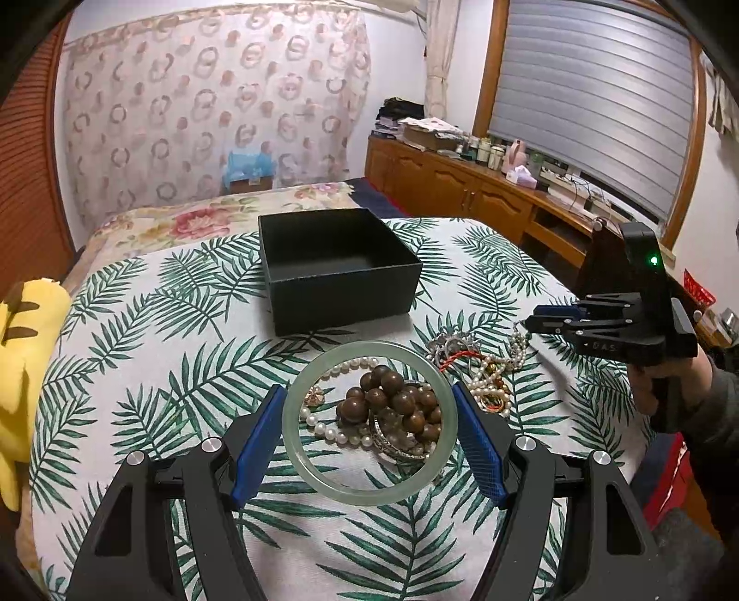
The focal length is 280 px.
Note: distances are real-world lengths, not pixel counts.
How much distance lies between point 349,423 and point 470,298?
21.0 centimetres

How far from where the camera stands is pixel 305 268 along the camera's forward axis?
0.307 meters

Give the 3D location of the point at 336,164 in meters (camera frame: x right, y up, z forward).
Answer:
(-0.261, 1.191, 2.029)

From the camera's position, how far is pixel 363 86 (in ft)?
5.508

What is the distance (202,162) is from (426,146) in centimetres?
154.1

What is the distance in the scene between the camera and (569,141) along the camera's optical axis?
1141 millimetres

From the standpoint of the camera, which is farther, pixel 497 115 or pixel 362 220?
pixel 497 115

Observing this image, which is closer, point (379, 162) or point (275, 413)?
point (275, 413)

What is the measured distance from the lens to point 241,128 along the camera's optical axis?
1.529m

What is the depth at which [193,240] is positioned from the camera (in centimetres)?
87.8

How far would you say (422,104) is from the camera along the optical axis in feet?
5.943

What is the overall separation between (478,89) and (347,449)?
2276mm

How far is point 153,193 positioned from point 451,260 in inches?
82.27

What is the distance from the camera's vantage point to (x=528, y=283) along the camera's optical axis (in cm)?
36.1

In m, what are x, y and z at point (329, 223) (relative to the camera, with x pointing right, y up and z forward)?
(-0.045, 0.103, 0.306)

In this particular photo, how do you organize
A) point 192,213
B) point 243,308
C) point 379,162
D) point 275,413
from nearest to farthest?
point 275,413, point 243,308, point 192,213, point 379,162

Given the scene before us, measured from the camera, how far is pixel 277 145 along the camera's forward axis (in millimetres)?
1738
